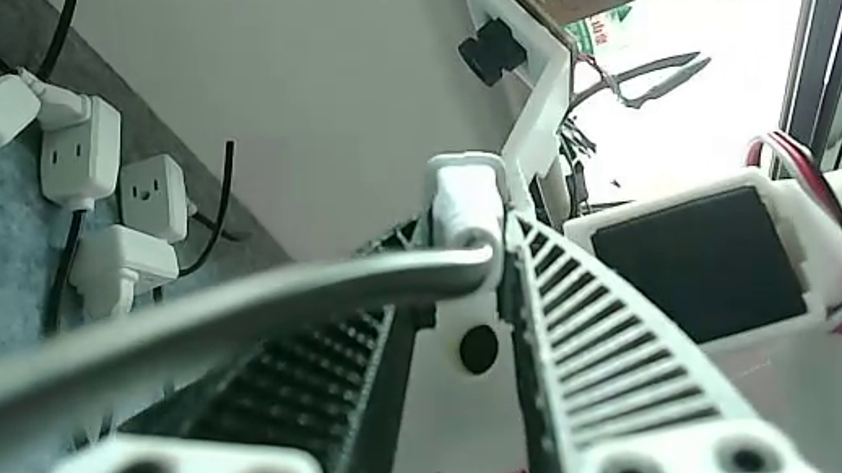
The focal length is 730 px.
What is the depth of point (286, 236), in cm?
65.3
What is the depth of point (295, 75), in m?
0.519
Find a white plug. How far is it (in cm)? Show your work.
Pixel: (122, 260)
Edge pixels: (77, 287), (168, 244)
Size in pixels = √((168 − 77)² + (287 − 244)²) = 101 px
Real size ≈ 4.6 cm
Depth = focal length × real size / size in pixels = 730 × 4.6 / 101 = 33.2 cm
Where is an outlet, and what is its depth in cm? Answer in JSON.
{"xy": [155, 203], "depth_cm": 39.5}
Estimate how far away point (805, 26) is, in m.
1.282
